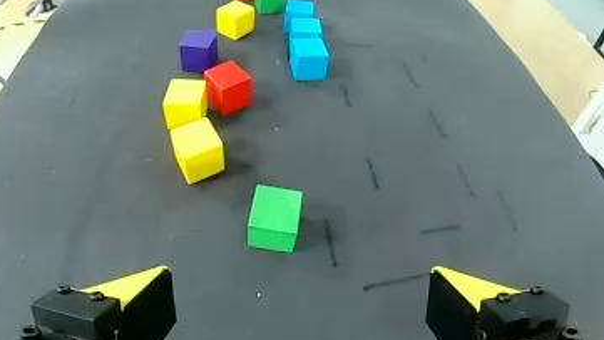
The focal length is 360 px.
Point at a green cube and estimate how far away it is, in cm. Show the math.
Position in the image: (275, 206)
Edges: (269, 250), (279, 187)
Size in the image = sqrt((279 - 269)**2 + (250 - 187)**2) = 64 px
True size ~ 4.1 cm
Distance from the camera = focal length * true size / size in the image = 360 * 4.1 / 64 = 23.1 cm
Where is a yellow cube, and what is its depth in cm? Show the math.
Position in the image: (196, 143)
Edges: (188, 125), (209, 176)
Size in the image = sqrt((209 - 188)**2 + (176 - 125)**2) = 55 px
True size ~ 3.9 cm
Distance from the camera = focal length * true size / size in the image = 360 * 3.9 / 55 = 25.5 cm
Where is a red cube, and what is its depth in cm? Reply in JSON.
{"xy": [230, 86], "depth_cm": 27.7}
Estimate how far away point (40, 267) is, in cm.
18.3
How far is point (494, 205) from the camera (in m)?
0.27
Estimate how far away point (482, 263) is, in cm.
23.6
